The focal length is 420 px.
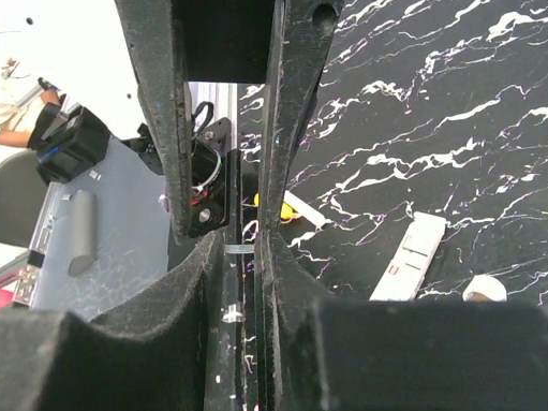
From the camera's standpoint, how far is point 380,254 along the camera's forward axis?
404 mm

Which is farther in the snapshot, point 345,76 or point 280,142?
point 345,76

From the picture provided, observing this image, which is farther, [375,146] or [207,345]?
[375,146]

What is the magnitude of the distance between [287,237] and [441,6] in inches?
13.16

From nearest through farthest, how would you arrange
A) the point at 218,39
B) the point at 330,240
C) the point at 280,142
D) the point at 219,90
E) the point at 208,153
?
the point at 280,142 < the point at 218,39 < the point at 330,240 < the point at 208,153 < the point at 219,90

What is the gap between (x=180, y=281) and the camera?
0.310 ft

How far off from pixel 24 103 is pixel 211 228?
1.138 metres

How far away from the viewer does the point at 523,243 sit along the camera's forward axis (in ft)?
1.101

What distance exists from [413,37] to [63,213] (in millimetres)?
743

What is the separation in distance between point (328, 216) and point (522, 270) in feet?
0.628

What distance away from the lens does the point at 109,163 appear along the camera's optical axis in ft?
2.777

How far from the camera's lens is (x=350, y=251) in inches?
16.74

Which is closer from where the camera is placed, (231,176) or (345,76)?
(345,76)

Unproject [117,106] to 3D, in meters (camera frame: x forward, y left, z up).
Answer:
(0.468, 0.177, 0.111)

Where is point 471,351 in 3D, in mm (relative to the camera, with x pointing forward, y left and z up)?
(33, -15, -11)

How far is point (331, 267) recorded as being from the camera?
1.408 ft

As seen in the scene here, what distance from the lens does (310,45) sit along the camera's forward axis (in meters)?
0.133

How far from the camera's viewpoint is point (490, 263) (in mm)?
343

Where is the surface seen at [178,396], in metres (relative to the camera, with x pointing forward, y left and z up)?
(0.064, 0.015, -0.029)

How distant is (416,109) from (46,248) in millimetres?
758

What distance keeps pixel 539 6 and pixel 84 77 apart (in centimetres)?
47.5

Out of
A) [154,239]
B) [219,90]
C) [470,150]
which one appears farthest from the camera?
[219,90]

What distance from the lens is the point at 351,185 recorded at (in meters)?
0.462
